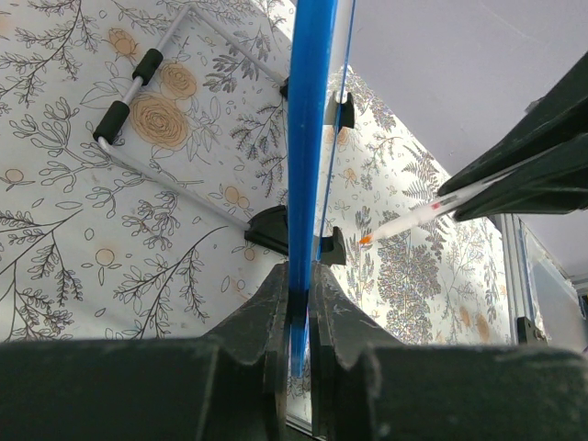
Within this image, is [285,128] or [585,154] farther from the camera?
[285,128]

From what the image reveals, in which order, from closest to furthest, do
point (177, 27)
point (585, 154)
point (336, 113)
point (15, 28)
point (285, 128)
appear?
point (585, 154), point (15, 28), point (177, 27), point (285, 128), point (336, 113)

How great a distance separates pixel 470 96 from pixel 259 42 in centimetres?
31.9

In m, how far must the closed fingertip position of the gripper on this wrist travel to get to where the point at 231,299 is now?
0.103

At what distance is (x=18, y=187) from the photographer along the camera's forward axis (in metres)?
0.187

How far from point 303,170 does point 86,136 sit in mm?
184

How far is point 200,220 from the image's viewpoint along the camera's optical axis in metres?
0.245

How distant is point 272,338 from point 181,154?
0.195m

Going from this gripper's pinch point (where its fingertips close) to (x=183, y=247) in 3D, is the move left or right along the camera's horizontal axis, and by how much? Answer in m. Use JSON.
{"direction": "left", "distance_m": 0.068}

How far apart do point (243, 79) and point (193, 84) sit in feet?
0.165

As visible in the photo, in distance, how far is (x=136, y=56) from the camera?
0.256 m

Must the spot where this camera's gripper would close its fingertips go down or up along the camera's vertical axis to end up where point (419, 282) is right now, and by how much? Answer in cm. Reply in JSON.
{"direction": "down", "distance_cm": 4.1}

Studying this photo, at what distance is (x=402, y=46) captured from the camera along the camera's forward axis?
0.475 m

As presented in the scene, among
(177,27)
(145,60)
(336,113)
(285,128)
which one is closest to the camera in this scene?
(145,60)

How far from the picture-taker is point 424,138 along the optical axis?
0.573m

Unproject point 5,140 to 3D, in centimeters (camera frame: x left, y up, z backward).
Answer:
(13.6, 3.8, -19.0)

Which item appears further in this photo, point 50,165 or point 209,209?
point 209,209

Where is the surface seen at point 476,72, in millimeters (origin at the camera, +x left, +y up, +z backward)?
(-232, 189, -491)

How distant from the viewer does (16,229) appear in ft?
0.592

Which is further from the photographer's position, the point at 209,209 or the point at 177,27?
the point at 177,27

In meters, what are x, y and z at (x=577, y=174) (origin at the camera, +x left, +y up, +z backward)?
(-0.146, 0.024, -0.197)

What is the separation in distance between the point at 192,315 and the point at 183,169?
90mm

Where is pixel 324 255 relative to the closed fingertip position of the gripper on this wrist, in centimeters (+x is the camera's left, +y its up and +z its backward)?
(-1.8, -0.4, -12.5)

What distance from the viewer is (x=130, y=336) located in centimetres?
19.5

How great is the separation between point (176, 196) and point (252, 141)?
0.272 ft

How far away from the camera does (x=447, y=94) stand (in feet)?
1.712

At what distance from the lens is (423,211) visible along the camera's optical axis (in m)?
0.212
